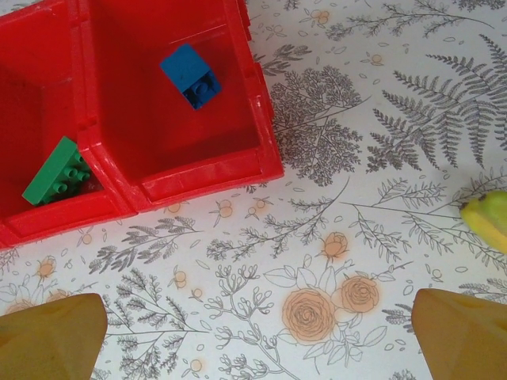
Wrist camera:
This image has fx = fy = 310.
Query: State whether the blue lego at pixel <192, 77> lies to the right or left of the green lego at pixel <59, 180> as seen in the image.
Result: right
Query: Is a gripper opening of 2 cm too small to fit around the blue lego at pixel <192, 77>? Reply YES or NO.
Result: YES
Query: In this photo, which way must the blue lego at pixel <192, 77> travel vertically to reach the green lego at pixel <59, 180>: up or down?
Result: down
